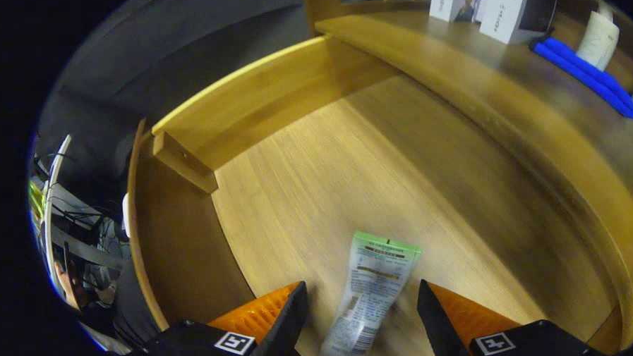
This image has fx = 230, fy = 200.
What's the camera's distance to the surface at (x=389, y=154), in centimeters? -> The depth of the surface at (x=389, y=154) is 21.6 cm.
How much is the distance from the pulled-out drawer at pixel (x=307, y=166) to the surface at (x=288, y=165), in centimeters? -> Straight-line distance, the pulled-out drawer at pixel (x=307, y=166) to the surface at (x=288, y=165): 1.9 cm.
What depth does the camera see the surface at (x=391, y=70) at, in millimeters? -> The surface at (x=391, y=70) sits 256 mm from the camera.
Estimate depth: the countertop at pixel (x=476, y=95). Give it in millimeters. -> The countertop at pixel (x=476, y=95) lies at roughly 97 mm from the camera.
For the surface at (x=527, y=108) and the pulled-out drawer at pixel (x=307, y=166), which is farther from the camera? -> Between the surface at (x=527, y=108) and the pulled-out drawer at pixel (x=307, y=166), the greater distance from the camera belongs to the pulled-out drawer at pixel (x=307, y=166).
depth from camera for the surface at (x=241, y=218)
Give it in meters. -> The camera is separated from the surface at (x=241, y=218) by 0.213 m.
